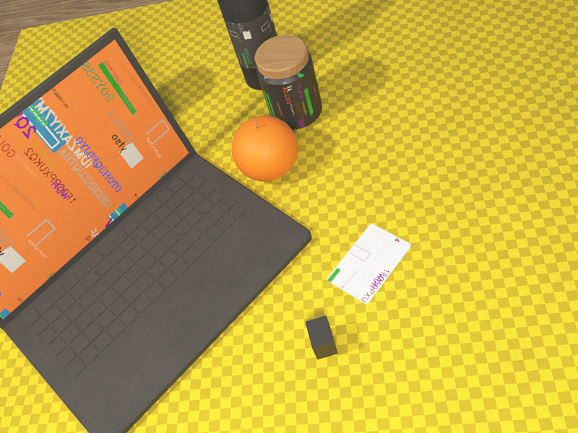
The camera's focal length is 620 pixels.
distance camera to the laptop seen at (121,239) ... 74.6 centimetres
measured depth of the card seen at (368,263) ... 67.4 centimetres
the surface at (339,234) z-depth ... 70.3 centimetres
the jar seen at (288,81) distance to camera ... 73.3 centimetres
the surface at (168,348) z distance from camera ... 65.2 centimetres
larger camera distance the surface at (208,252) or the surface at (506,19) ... The surface at (506,19)
